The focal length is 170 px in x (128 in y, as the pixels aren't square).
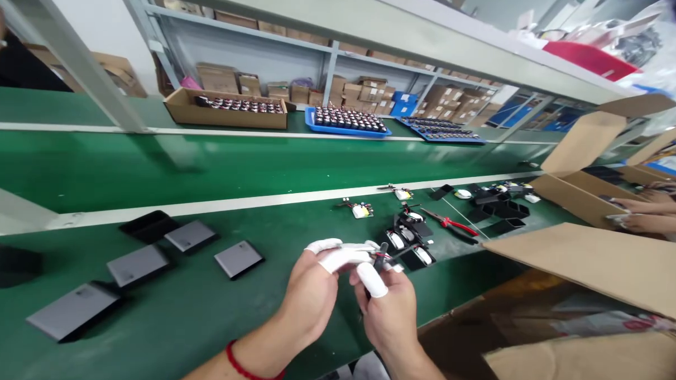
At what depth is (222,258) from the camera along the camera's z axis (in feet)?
0.95

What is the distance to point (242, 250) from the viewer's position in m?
0.30

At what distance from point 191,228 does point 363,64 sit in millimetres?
3502

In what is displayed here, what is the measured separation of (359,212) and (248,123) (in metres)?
0.67

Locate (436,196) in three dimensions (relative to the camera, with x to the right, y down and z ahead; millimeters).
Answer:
(310, 27, 544)

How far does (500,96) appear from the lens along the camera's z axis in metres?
3.98

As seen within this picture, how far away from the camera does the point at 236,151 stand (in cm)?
80.7

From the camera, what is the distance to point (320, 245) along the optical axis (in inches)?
10.05

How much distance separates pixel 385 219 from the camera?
1.495 feet

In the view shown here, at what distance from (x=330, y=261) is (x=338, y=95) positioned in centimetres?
329.1

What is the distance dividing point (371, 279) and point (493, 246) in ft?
1.01

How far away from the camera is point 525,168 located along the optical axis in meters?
1.02

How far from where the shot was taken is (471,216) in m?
0.53

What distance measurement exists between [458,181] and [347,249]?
0.65 m

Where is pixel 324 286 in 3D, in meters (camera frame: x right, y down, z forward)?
(-0.014, 0.128, 0.178)

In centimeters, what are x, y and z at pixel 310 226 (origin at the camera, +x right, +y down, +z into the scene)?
(-6.4, 11.3, 40.9)

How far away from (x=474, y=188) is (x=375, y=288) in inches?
26.08

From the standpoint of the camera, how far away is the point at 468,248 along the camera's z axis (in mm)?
429
